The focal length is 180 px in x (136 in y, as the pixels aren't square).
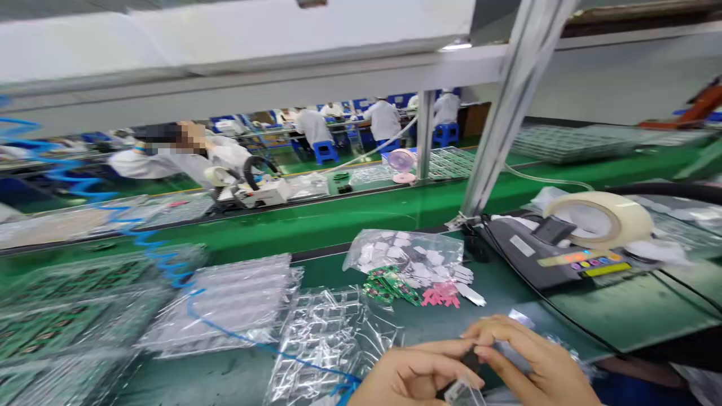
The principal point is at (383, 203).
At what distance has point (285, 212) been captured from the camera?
856 mm

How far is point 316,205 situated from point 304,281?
0.425 meters

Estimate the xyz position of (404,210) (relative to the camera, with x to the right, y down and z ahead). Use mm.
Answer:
(113, 50, 948)

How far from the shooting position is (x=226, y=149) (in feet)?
3.169

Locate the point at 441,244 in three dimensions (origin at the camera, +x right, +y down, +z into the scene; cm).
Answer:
(15.7, 14.4, 47.6)

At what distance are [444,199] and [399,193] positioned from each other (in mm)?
234

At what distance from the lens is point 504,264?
444 millimetres

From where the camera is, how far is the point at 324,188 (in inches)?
34.11

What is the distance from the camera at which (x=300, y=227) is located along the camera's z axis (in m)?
0.899

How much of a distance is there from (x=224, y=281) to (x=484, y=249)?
637 millimetres

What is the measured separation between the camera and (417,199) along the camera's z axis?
2.956 feet

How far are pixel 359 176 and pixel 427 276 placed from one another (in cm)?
74.2

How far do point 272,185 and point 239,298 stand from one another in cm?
55.0

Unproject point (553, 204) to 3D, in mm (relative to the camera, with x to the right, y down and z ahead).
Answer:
(317, 2, 331)

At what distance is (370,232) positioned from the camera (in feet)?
1.778

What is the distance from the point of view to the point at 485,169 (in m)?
0.384

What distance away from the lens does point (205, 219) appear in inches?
30.28
